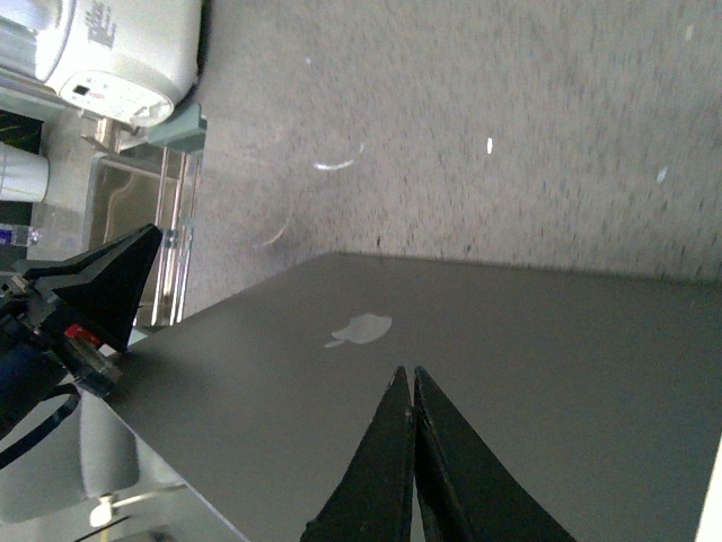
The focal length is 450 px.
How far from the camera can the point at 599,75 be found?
24.8 centimetres

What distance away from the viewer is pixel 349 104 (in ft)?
1.31

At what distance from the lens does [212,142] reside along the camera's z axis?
0.59 m

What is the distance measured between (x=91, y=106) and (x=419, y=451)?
717 mm

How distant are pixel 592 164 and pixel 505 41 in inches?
4.24

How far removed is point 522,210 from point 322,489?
0.21 m

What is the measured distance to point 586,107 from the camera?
25.2cm

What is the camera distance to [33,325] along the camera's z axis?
0.23 metres

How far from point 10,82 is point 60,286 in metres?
0.52

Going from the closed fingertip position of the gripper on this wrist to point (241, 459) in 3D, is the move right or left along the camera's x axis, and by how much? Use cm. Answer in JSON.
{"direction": "left", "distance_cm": 4.9}

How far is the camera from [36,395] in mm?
225

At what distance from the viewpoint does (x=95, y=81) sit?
558mm

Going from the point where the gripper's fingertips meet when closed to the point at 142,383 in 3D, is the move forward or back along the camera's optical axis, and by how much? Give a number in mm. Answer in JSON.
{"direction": "forward", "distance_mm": 124}

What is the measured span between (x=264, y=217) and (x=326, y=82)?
0.502 feet

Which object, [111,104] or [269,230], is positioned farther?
[111,104]

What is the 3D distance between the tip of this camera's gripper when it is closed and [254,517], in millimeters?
65

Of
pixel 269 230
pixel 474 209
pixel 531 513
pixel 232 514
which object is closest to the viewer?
pixel 531 513

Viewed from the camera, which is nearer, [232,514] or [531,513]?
[531,513]

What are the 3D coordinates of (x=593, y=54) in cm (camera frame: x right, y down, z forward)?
(13.1, -12.5, 25.0)

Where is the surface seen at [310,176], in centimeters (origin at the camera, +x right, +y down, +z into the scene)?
(-4.9, -9.6, 43.5)

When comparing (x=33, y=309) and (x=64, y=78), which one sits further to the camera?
(x=64, y=78)

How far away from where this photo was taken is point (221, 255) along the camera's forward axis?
552 mm

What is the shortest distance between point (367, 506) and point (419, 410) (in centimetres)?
2.4

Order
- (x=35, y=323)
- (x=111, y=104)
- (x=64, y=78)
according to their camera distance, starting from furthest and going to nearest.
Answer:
(x=111, y=104), (x=64, y=78), (x=35, y=323)

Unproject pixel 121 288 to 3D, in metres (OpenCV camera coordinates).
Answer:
(-0.145, 0.007, 0.269)

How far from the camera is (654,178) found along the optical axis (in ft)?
0.74

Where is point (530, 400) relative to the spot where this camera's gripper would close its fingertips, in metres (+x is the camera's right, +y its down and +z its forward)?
(0.049, 0.019, 0.050)
